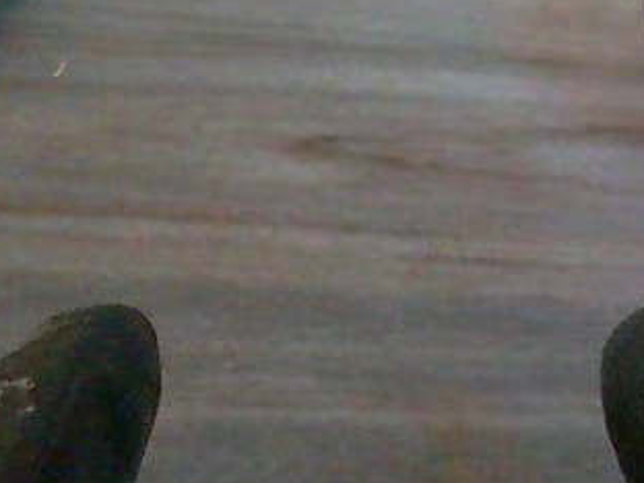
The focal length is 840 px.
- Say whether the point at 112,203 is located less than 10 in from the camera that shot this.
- yes
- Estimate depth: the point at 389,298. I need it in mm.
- 176 mm
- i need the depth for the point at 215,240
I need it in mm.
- 185 mm
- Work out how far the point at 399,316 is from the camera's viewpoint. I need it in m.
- 0.172 m
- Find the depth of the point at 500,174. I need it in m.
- 0.220 m
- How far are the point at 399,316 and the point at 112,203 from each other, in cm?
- 7.0 cm
